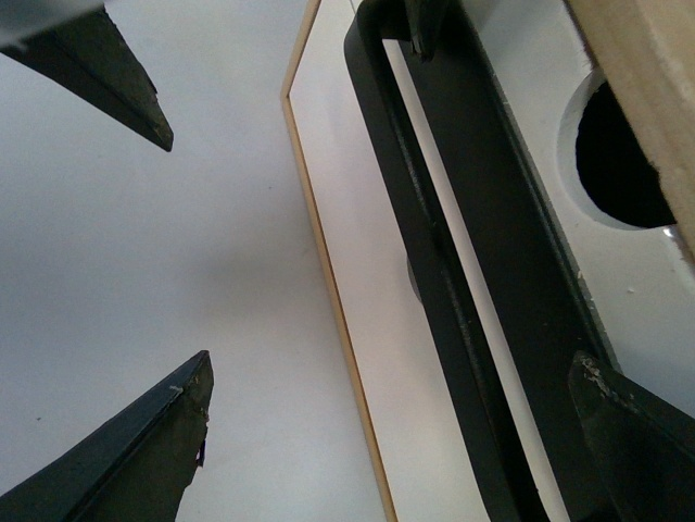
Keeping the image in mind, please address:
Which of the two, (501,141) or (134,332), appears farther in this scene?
(134,332)

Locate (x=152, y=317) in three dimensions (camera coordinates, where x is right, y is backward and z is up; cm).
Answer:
(-10.7, -23.6, -2.8)

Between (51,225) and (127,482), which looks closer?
(127,482)

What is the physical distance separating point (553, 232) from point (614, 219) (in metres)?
0.014

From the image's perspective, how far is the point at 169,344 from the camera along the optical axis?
23.4 centimetres

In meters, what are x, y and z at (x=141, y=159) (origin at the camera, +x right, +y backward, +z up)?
(-0.127, -0.266, 0.066)

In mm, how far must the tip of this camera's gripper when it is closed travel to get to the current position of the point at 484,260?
42

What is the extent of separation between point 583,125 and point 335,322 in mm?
190

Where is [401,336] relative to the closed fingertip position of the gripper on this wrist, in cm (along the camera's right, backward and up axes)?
(1.6, -9.6, -0.9)

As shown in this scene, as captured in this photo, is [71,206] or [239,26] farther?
[239,26]

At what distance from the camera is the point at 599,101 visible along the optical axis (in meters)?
0.105

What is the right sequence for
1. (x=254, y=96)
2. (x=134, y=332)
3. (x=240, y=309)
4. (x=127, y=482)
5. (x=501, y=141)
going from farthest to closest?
(x=254, y=96) → (x=240, y=309) → (x=134, y=332) → (x=501, y=141) → (x=127, y=482)

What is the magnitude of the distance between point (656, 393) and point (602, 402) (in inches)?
0.66

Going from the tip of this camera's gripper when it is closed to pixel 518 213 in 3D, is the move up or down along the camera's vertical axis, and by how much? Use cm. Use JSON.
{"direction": "up", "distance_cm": 3.7}

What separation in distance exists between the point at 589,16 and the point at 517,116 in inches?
1.13

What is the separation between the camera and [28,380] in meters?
0.207

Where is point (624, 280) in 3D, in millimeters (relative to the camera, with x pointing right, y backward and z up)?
(64, -99, -3)

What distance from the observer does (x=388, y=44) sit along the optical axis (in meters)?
0.140

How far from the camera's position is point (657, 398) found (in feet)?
0.271

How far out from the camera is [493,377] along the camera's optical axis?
0.099m

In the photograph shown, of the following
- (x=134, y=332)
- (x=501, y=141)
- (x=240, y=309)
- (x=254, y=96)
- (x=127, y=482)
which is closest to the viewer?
(x=127, y=482)

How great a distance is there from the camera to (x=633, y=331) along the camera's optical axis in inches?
3.89

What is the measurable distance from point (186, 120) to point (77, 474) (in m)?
0.265

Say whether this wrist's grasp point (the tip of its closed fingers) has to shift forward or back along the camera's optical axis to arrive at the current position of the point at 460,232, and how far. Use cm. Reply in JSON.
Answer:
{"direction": "forward", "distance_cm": 2.4}

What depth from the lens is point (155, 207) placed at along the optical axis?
0.848ft

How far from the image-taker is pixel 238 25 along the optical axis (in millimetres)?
330

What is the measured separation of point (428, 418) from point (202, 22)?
31.5 cm
